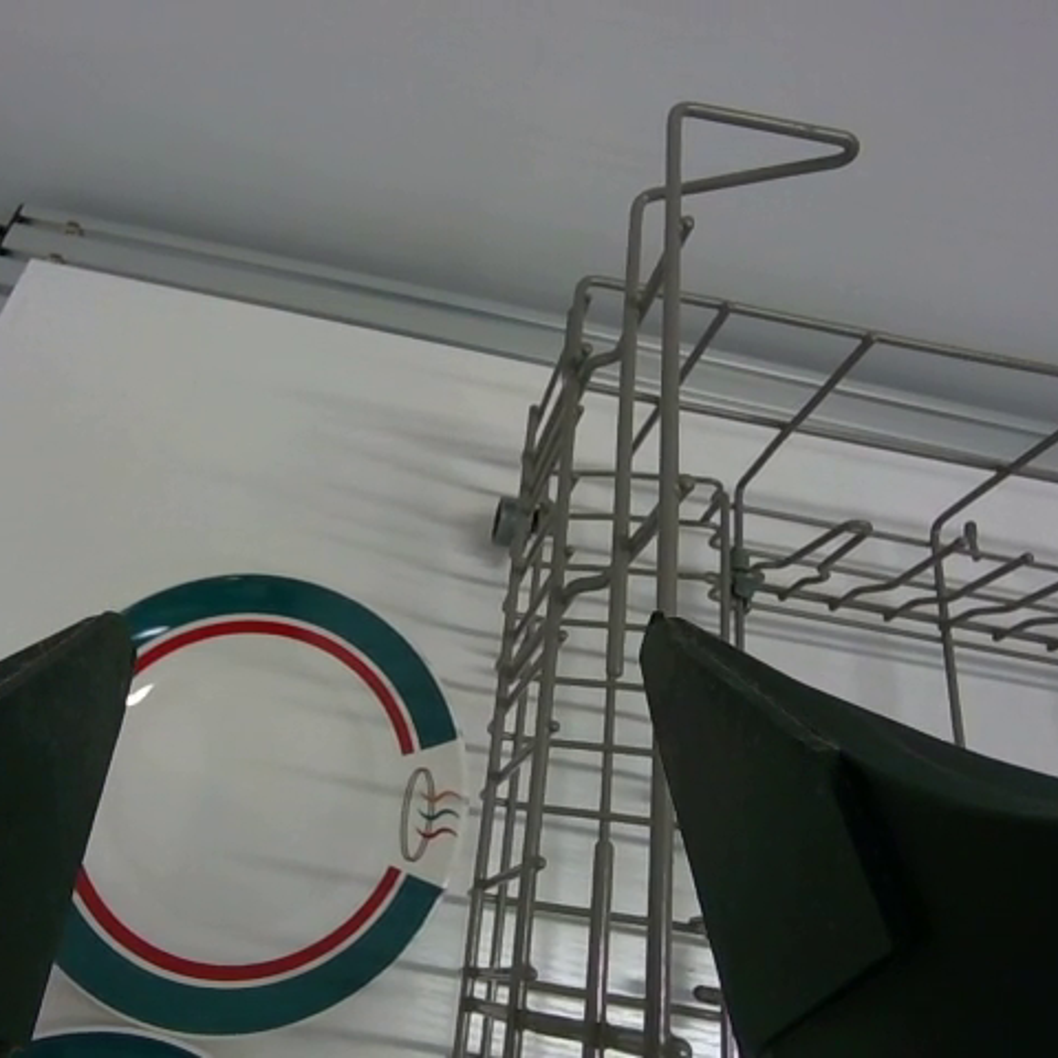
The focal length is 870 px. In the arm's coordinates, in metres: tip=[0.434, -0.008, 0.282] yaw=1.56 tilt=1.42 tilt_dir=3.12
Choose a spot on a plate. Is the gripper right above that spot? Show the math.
Plate: pixel (276, 825)
Going straight down, the gripper lands at: (329, 892)
Offset right in the image ~ -0.024 m
Offset up in the image ~ 0.028 m
Image right, in the arm's axes = (cos(yaw), sin(yaw)) = (cos(1.56), sin(1.56)) = (0.011, 1.000)
Image up, in the arm's axes = (-sin(yaw), cos(yaw)) = (-1.000, 0.011)
Move = offset right * image right + offset up * image up = -0.024 * (0.011, 1.000) + 0.028 * (-1.000, 0.011) = (-0.028, -0.024) m
Target = tip + move = (0.434, -0.008) + (-0.028, -0.024) = (0.406, -0.032) m
Distance to move = sqrt((-0.028)**2 + (-0.024)**2) = 0.037 m
Lined up (within 0.02 m)? 0.037 >= 0.02, so no
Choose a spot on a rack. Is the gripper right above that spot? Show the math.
Rack: pixel (743, 560)
Going straight down, the gripper lands at: (329, 892)
Offset right in the image ~ 0.201 m
Offset up in the image ~ 0.154 m
Image right, in the arm's axes = (cos(yaw), sin(yaw)) = (cos(1.56), sin(1.56)) = (0.011, 1.000)
Image up, in the arm's axes = (-sin(yaw), cos(yaw)) = (-1.000, 0.011)
Move = offset right * image right + offset up * image up = 0.201 * (0.011, 1.000) + 0.154 * (-1.000, 0.011) = (-0.152, 0.203) m
Target = tip + move = (0.434, -0.008) + (-0.152, 0.203) = (0.282, 0.195) m
Distance to move = sqrt((-0.152)**2 + 0.203**2) = 0.254 m
Lined up (within 0.02 m)? 0.254 >= 0.02, so no
